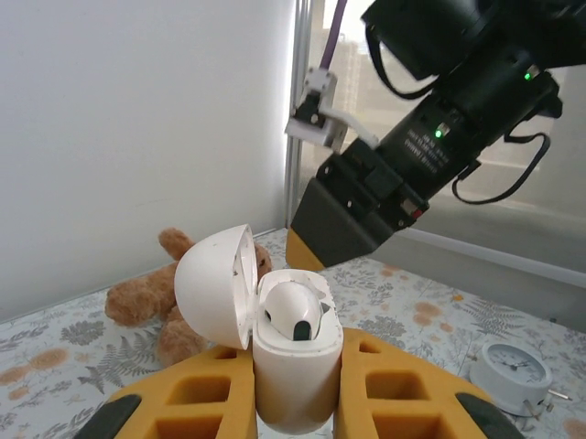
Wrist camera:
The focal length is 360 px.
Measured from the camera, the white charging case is 8 cm away.
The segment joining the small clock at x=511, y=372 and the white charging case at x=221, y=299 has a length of 50 cm.
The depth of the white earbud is 8 cm.
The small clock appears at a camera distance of 44 cm.
